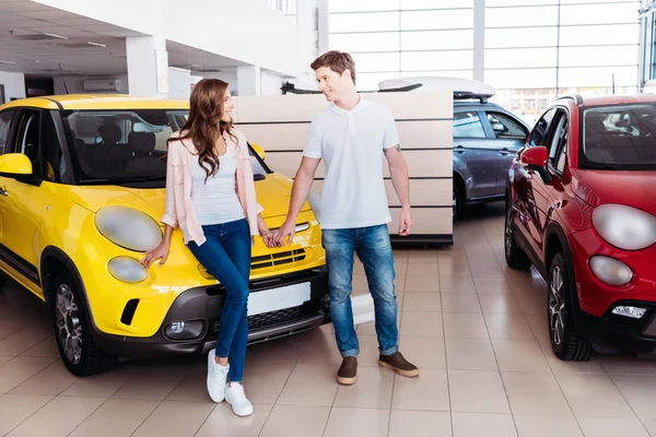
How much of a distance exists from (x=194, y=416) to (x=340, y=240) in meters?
1.01

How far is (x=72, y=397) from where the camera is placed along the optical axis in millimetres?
3260

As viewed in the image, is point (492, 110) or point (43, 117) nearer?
point (43, 117)

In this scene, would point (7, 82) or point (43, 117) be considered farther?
point (7, 82)

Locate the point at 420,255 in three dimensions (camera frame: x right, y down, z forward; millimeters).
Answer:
(833, 330, 6352)

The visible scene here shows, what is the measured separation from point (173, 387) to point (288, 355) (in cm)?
66

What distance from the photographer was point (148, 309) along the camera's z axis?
3012 mm

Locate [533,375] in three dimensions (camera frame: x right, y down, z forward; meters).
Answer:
(0.99, 0.76, 3.40)

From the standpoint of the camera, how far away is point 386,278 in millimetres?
3355

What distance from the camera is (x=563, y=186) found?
363cm

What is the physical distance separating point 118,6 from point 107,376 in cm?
622

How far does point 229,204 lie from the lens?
3.04m

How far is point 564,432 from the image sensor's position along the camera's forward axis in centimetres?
280

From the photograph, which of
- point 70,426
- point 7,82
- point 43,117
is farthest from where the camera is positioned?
point 7,82

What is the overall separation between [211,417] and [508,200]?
130 inches

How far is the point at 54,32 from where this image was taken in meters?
9.81

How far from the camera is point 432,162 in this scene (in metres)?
6.42

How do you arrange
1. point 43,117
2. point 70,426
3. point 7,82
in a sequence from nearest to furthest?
point 70,426 → point 43,117 → point 7,82

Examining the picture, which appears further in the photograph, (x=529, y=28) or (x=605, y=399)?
(x=529, y=28)

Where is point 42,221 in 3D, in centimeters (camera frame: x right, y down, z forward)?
(-144, 1, 355)

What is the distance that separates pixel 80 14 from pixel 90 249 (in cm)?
554

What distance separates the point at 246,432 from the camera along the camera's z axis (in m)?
2.87

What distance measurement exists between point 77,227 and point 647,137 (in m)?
2.98
